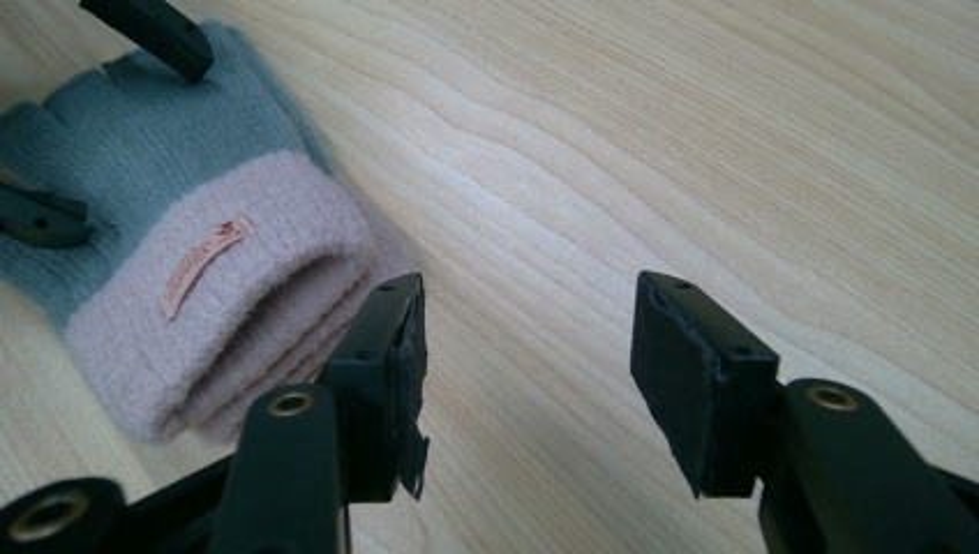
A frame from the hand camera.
Input: Which side of centre, right or left, is the only one the cuff located at (220, 312) is absent from? Answer in JSON.
Output: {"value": "right"}
Input: After turning this image 90 degrees to the right, is the small salmon-orange label located at (192, 268) in the top or bottom half? Answer in JSON.
Output: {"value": "top"}
